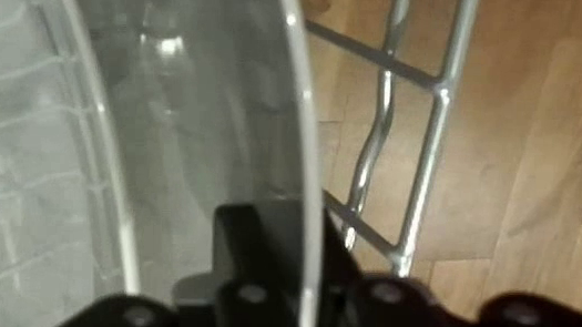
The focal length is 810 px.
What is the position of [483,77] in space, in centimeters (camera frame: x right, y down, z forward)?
(25.6, -11.7, 118.6)

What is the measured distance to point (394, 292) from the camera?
13.4 centimetres

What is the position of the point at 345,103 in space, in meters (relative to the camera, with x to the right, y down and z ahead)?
(0.067, -0.078, 1.097)

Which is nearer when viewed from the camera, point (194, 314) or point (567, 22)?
point (194, 314)

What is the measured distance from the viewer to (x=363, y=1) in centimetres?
106.1

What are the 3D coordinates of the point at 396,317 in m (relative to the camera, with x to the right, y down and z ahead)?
(0.015, 0.023, 0.127)

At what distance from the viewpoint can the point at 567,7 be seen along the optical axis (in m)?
1.199

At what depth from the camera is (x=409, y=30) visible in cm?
110.6

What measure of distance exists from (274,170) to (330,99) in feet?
3.053

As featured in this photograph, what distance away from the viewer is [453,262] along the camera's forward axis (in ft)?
4.253

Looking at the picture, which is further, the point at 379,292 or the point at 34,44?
the point at 34,44

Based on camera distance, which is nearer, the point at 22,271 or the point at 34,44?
the point at 34,44

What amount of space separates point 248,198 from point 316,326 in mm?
35

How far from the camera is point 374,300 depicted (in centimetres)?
13.2

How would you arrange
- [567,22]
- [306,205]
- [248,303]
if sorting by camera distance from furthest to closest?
[567,22], [306,205], [248,303]

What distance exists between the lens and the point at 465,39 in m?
0.231

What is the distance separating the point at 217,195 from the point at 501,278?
1.225m

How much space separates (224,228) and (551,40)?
112.5 centimetres

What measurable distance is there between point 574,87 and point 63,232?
1.150m

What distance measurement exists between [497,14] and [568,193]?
334 millimetres

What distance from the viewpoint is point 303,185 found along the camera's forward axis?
0.150 meters

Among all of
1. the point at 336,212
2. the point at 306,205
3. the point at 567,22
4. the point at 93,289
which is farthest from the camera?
the point at 567,22

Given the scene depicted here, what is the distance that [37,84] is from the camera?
206 millimetres
